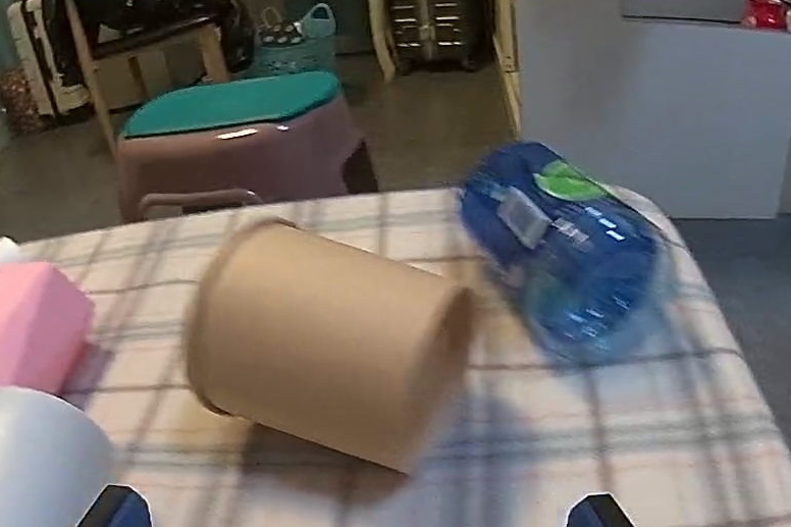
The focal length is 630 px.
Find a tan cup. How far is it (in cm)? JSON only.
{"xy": [329, 343], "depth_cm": 20.9}
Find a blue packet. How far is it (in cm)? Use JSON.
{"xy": [566, 266], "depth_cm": 24.8}
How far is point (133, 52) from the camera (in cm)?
164.3
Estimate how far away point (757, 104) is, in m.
1.049
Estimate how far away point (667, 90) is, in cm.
107.0
